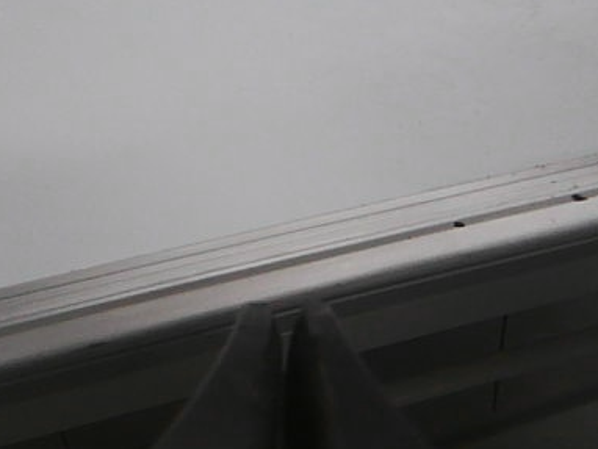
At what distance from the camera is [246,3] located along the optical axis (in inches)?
7.73

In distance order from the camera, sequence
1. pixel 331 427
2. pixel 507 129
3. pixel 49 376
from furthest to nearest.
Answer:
1. pixel 507 129
2. pixel 49 376
3. pixel 331 427

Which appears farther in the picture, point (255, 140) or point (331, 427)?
point (255, 140)

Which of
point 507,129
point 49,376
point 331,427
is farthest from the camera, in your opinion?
point 507,129

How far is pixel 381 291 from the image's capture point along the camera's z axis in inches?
7.57

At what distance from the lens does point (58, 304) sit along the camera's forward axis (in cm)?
18.4

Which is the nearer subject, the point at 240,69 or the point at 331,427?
the point at 331,427

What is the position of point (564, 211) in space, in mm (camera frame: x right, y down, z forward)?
(68, -3, 201)

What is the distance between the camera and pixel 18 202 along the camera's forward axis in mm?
186

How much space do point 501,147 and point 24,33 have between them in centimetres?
12.5

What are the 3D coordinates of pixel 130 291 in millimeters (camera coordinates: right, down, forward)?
(-40, 16, 186)

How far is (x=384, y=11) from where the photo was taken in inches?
7.90

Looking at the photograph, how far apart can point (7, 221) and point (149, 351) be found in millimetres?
46

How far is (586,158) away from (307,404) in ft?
0.467

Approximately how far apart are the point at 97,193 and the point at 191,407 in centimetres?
11.3

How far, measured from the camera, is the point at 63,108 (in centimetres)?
18.9

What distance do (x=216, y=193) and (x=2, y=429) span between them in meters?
0.071

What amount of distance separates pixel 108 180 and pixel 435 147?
0.274 feet

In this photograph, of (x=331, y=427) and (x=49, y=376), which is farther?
(x=49, y=376)

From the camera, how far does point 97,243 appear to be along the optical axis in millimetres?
187

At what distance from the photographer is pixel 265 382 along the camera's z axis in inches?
3.59

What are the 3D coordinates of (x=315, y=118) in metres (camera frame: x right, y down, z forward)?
(0.004, -0.027, 0.196)

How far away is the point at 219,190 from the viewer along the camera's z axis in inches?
7.55
